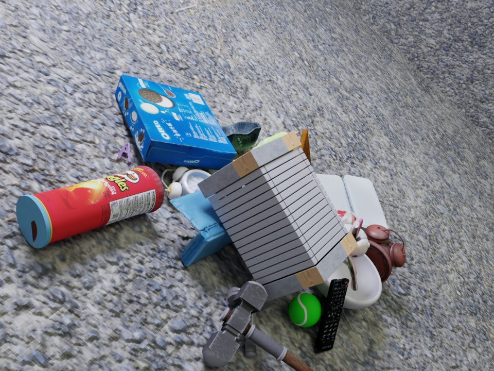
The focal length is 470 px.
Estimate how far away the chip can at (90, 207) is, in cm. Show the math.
Edges: (18, 224), (163, 188)
Physical span parallel to the image plane ≈ 24.5 cm
Span in the image = √((163 − 18)² + (224 − 188)²) = 149 px
Distance = focal length × physical span ÷ span in the image = 470 × 24.5 ÷ 149 = 77.3 cm
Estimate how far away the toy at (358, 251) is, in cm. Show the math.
Edges: (343, 210), (357, 289)
Physical span parallel to the image plane ≈ 17.0 cm
Span in the image = √((357 − 343)² + (289 − 210)²) = 80 px
Distance = focal length × physical span ÷ span in the image = 470 × 17.0 ÷ 80 = 99.9 cm
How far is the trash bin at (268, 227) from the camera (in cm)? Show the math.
Edges: (252, 149), (316, 285)
Physical span parallel to the image plane ≈ 27.4 cm
Span in the image = √((316 − 252)² + (285 − 149)²) = 150 px
Distance = focal length × physical span ÷ span in the image = 470 × 27.4 ÷ 150 = 85.9 cm
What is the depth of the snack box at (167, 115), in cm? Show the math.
Edges: (121, 76), (232, 160)
Physical span parallel to the image plane ≈ 29.9 cm
Span in the image = √((232 − 121)² + (160 − 76)²) = 139 px
Distance = focal length × physical span ÷ span in the image = 470 × 29.9 ÷ 139 = 101.1 cm
